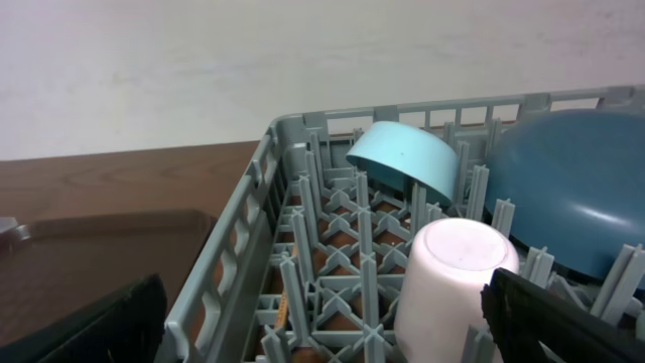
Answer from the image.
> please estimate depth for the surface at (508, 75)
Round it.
55 cm
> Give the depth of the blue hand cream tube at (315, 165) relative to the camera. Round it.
The camera can't see the blue hand cream tube from here.
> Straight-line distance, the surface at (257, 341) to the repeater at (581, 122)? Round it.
I'd need a view that shows the repeater, and this one doesn't.
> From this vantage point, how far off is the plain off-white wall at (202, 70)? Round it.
58 cm
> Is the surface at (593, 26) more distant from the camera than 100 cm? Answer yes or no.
no
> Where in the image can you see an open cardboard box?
I don't see the open cardboard box anywhere in the frame.
